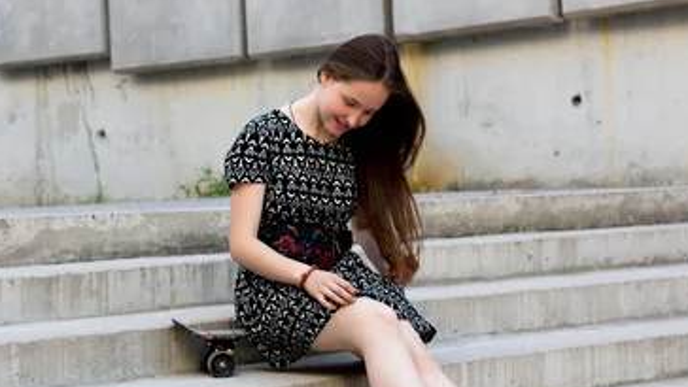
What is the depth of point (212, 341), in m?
3.86
